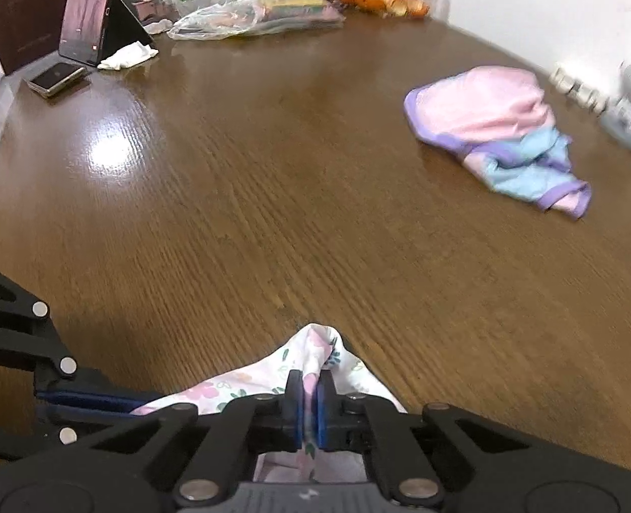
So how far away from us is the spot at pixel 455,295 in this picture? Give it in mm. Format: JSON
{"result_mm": 210}
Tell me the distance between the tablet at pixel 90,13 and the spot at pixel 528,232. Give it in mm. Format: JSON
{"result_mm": 713}
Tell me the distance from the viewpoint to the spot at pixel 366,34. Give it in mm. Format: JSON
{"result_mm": 513}
